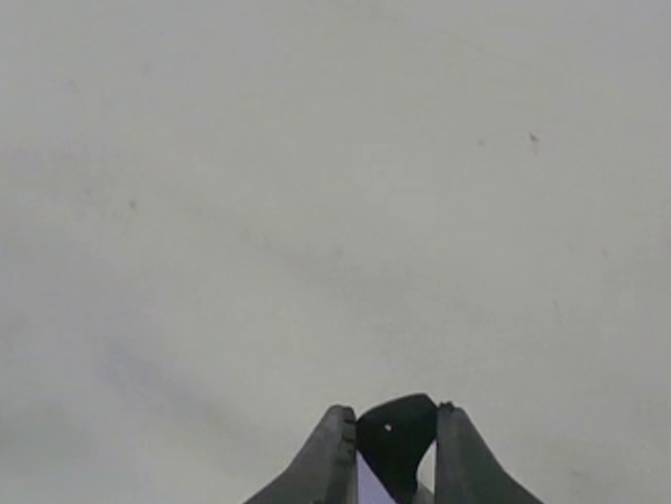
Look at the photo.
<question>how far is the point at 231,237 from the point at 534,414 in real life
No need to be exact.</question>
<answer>8 in</answer>
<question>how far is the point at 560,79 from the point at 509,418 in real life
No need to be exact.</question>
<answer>7 in</answer>
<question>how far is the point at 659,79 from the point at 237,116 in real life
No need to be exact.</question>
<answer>9 in</answer>
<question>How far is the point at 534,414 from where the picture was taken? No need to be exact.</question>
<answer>15 in</answer>
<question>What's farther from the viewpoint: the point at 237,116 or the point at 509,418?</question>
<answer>the point at 237,116</answer>
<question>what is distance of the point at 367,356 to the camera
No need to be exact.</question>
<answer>16 in</answer>
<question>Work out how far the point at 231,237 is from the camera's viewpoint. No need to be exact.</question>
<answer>18 in</answer>
